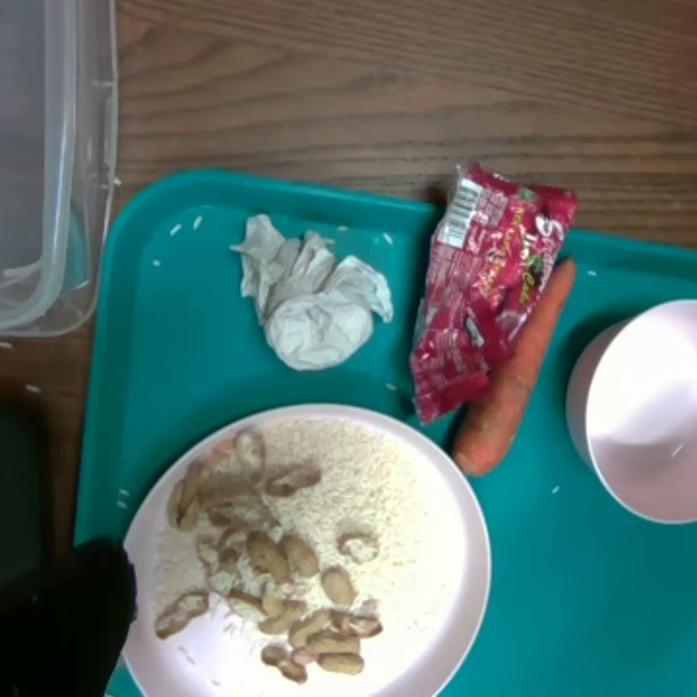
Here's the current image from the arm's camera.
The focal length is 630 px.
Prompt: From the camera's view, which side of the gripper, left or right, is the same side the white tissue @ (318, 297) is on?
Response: Left

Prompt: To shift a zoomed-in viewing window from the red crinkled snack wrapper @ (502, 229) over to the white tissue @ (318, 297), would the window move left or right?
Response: Left

